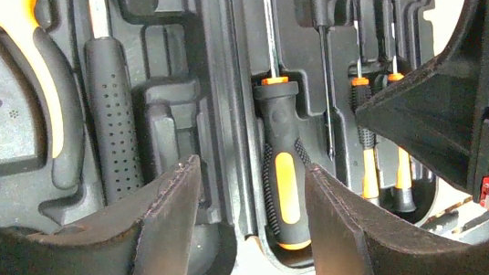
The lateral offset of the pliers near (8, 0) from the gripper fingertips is 10 cm left.
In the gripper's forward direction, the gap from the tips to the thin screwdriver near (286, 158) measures 3 cm.
